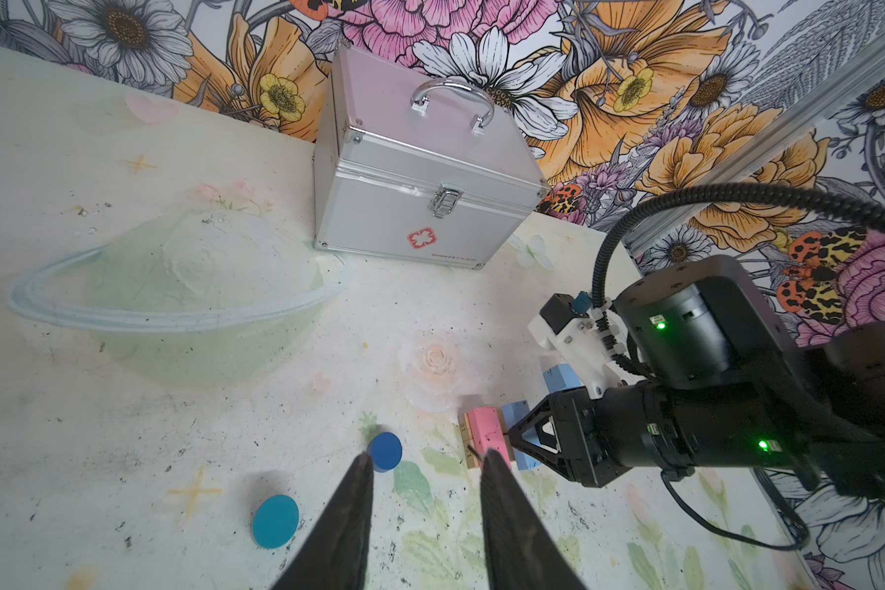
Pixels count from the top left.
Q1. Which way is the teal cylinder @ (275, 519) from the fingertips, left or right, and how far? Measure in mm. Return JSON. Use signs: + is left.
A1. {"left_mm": 106}

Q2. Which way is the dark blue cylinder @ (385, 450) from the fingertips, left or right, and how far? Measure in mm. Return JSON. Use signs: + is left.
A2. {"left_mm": 38}

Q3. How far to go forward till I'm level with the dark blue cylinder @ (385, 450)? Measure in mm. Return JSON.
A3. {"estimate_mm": 146}

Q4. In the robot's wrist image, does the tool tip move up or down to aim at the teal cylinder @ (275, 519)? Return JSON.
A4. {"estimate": "down"}

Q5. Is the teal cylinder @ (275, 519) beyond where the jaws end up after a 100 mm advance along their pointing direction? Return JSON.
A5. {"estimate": false}

